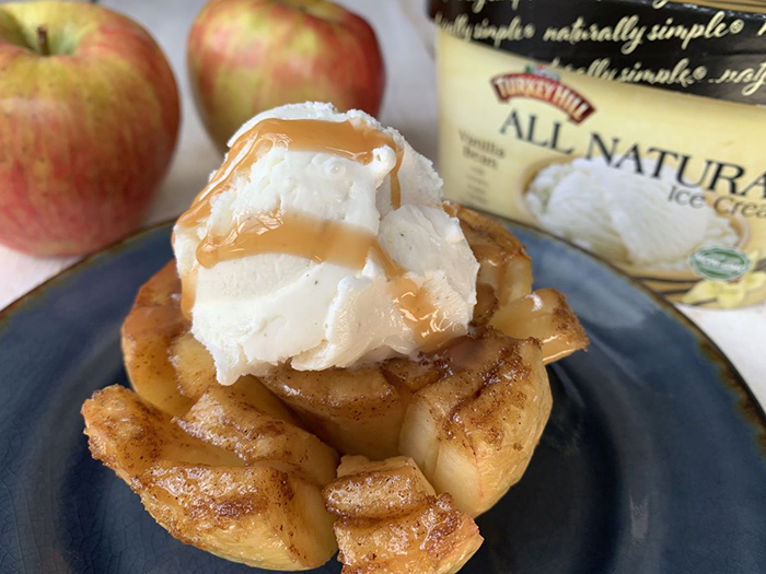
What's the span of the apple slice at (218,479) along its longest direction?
6.6 cm
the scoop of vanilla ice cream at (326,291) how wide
6.5 cm
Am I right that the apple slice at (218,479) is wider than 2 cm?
yes
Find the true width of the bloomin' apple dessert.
10.6 cm
